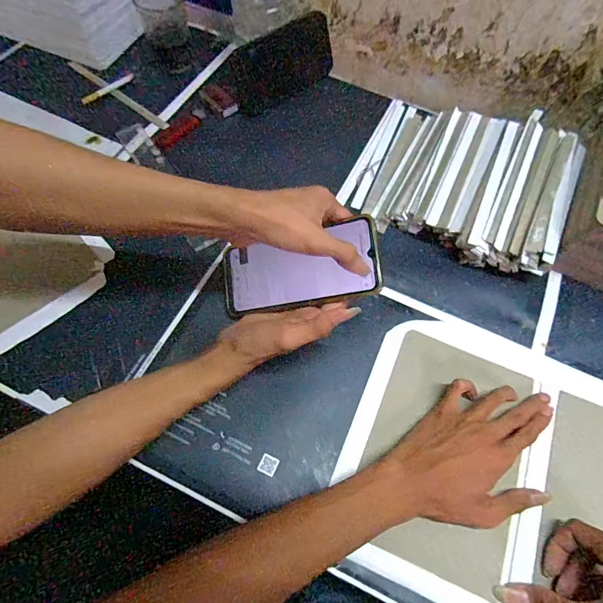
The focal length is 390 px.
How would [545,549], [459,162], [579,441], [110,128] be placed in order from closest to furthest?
[545,549] < [579,441] < [459,162] < [110,128]

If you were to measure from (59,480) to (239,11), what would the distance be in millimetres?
621

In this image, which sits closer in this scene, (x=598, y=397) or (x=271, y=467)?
(x=271, y=467)

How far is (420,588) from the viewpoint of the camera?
329mm

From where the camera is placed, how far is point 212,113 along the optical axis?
561mm

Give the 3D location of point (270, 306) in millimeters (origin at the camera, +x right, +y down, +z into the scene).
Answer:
(-31, 6, 406)

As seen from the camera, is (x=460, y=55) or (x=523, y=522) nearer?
(x=523, y=522)

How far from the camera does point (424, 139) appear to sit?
0.554m

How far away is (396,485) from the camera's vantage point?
325 mm

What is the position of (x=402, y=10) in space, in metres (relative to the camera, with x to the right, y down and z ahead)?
(0.150, -0.426, 0.579)

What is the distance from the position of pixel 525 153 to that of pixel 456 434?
375 mm

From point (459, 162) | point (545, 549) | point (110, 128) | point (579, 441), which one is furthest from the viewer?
point (110, 128)

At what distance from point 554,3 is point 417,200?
0.314 meters

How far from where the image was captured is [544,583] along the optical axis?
0.325m

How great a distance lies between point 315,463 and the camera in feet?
1.207

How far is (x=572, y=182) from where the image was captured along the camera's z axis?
494 millimetres

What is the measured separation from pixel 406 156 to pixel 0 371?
54.1 centimetres

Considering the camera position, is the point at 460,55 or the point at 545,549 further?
the point at 460,55

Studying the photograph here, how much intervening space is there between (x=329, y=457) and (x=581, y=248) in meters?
0.370

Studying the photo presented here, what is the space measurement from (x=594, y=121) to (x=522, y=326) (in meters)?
0.384

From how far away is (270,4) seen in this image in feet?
1.869

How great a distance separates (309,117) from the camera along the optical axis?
0.583 meters

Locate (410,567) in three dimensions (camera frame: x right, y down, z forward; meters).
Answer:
(0.097, 0.238, 0.340)
